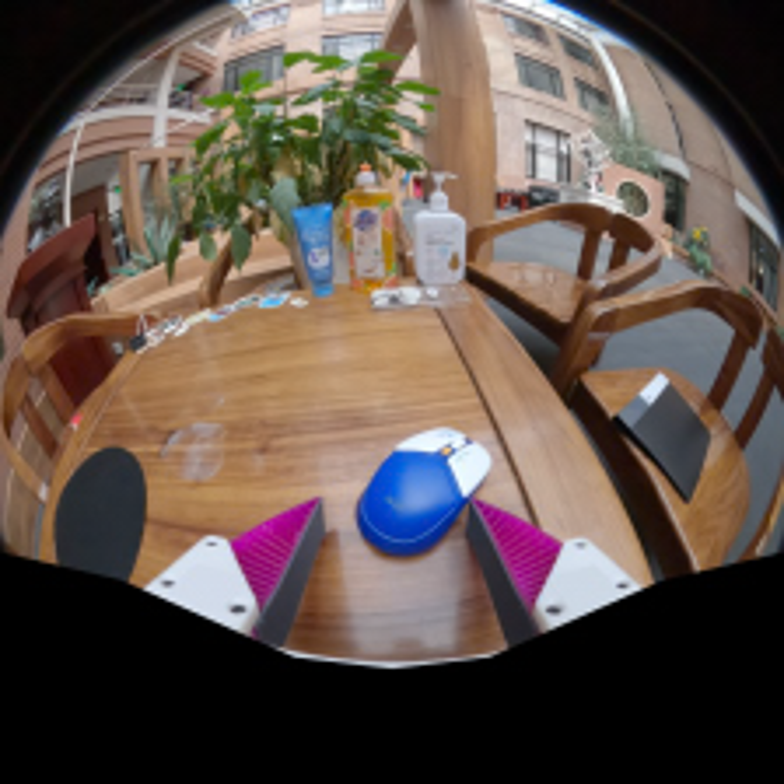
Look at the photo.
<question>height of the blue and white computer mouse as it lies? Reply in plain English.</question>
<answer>Its top is 0.040m up.</answer>
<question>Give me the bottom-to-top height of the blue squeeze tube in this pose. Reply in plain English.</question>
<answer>Its top is 0.147m up.</answer>
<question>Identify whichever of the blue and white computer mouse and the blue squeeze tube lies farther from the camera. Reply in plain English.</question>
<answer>the blue squeeze tube</answer>
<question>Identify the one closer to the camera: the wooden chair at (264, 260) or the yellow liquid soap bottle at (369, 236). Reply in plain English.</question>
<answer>The yellow liquid soap bottle is nearer.</answer>
